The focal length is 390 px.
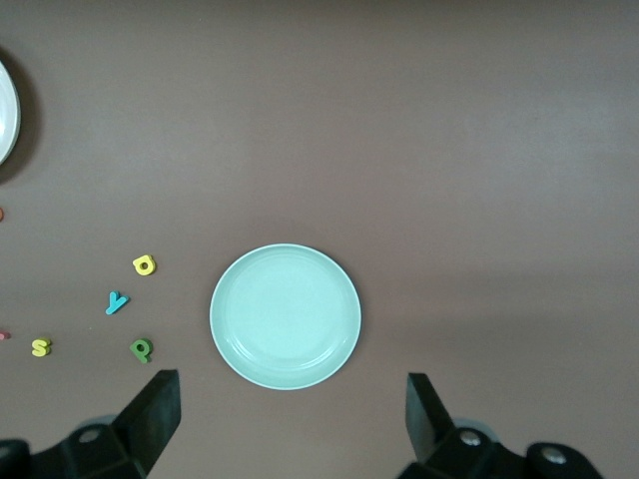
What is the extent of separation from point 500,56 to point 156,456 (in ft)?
1.83

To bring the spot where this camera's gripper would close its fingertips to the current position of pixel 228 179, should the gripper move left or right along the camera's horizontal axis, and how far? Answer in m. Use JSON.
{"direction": "left", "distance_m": 0.114}

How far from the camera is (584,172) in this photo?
509 mm

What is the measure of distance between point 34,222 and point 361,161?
1.480 feet

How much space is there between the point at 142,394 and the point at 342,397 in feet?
1.51

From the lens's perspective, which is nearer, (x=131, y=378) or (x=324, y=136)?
(x=324, y=136)

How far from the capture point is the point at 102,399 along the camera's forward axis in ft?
1.80

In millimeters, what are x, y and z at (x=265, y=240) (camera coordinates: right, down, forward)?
(-77, 0, 522)

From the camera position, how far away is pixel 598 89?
497mm

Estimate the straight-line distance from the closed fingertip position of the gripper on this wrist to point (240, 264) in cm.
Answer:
35.4

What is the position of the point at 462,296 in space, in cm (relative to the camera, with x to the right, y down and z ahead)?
(19.3, 7.7, 52.9)

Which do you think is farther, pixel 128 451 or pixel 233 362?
pixel 233 362

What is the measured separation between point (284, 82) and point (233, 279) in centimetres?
26.6

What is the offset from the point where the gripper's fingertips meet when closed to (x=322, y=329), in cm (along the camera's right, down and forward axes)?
(1.2, 6.2, 36.6)

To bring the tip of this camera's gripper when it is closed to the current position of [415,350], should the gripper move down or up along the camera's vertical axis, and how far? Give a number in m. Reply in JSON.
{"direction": "down", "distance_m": 0.093}

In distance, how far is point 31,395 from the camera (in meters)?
0.55

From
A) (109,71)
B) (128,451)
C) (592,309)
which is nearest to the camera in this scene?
(128,451)

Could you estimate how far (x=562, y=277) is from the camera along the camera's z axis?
0.53 meters

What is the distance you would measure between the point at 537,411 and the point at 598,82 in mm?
456

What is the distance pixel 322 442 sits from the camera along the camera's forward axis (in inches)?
21.84

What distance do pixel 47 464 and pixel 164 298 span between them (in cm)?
45.5

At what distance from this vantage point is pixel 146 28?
0.49 metres

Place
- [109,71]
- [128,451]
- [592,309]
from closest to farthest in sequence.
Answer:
[128,451], [109,71], [592,309]

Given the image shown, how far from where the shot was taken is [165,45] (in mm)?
493

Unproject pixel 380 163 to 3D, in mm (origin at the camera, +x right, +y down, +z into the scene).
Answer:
(78, -103, 509)

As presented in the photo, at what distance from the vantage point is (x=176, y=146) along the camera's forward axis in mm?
508

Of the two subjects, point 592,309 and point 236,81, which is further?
point 592,309
